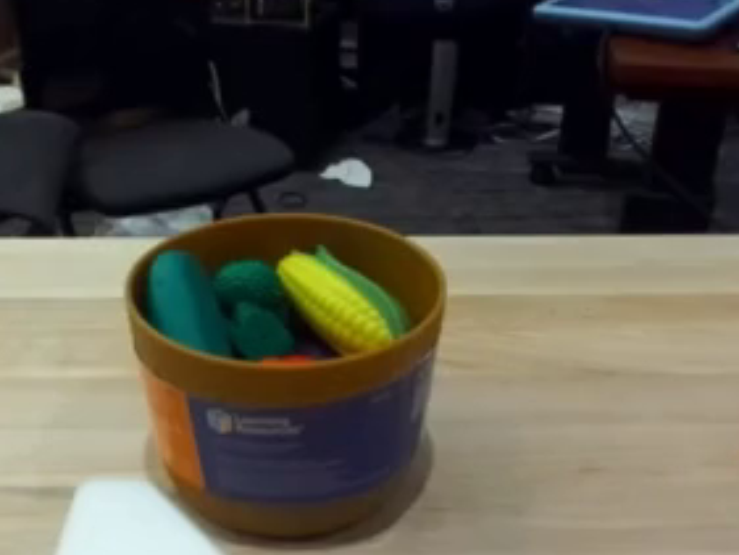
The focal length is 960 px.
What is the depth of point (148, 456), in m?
0.467
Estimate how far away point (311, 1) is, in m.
3.053
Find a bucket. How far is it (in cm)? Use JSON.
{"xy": [287, 437], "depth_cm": 37.7}
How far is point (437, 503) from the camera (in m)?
0.435
